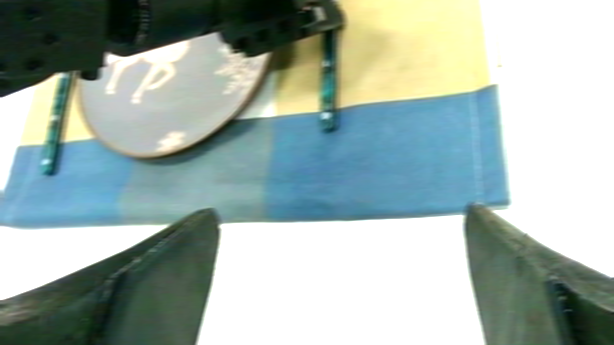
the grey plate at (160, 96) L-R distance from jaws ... 17.4 cm to the left.
